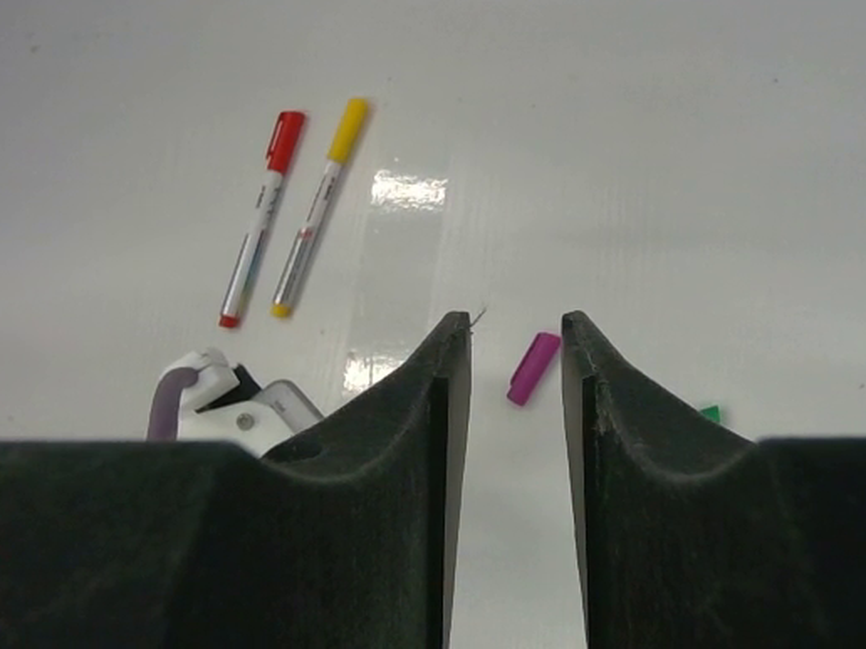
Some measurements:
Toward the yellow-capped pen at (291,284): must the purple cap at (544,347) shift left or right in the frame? left
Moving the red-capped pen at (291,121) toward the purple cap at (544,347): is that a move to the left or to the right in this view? right
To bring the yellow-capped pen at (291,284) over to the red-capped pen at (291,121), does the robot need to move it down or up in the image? up
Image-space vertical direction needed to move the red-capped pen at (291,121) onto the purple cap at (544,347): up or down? down
